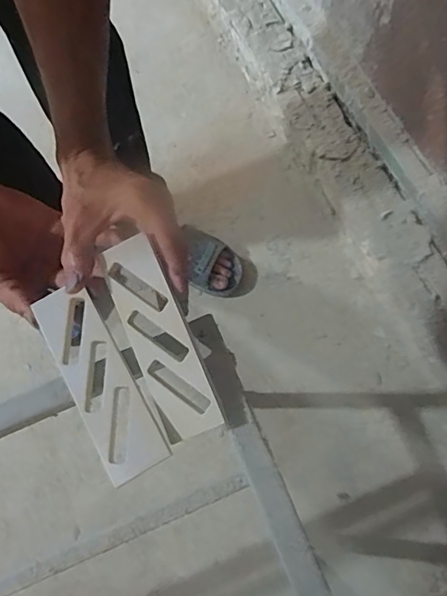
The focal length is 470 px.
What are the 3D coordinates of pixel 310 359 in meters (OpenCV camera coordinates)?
(0.148, 0.104, 0.809)

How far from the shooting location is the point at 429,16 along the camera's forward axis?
0.577 m

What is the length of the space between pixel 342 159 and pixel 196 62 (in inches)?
18.21

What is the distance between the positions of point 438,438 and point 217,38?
94.3 cm

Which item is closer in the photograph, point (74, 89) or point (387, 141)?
point (74, 89)

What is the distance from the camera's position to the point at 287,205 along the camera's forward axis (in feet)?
3.000

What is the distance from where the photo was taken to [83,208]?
1.112 feet

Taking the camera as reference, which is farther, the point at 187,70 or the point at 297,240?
the point at 187,70

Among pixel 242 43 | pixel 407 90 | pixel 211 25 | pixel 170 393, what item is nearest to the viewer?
pixel 170 393

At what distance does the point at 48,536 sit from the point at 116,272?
0.602 metres

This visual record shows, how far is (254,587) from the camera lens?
70.1cm

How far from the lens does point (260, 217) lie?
910 millimetres

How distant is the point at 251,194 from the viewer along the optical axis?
0.934 meters

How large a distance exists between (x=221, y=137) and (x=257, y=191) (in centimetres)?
15.7

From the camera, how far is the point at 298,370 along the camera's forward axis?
31.42 inches

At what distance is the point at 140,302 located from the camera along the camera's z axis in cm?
32.3

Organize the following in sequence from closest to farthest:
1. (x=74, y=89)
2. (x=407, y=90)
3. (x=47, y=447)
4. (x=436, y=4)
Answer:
(x=74, y=89) → (x=436, y=4) → (x=407, y=90) → (x=47, y=447)

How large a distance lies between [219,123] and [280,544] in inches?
35.10

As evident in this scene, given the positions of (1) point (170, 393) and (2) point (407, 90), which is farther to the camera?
(2) point (407, 90)

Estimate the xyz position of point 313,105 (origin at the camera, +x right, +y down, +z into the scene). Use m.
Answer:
(0.169, -0.363, 0.894)

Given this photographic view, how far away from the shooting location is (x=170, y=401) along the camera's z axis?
0.314 metres

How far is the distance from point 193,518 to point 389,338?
436 millimetres

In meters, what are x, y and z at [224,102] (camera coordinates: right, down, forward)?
(0.002, -0.427, 1.033)
